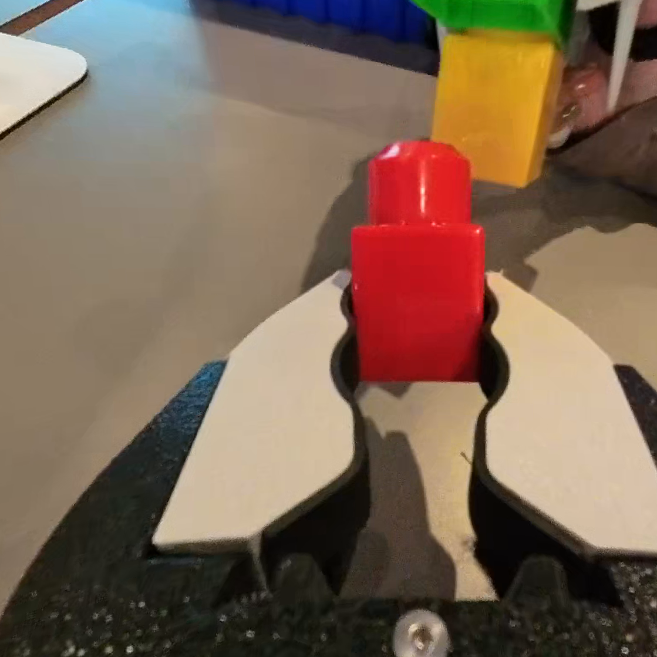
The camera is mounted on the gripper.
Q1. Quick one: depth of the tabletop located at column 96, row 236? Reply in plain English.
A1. It's 25.6 centimeters away.

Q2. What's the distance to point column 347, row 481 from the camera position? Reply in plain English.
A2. Somewhere near 7.2 centimeters.

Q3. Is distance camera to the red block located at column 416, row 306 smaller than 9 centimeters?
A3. no

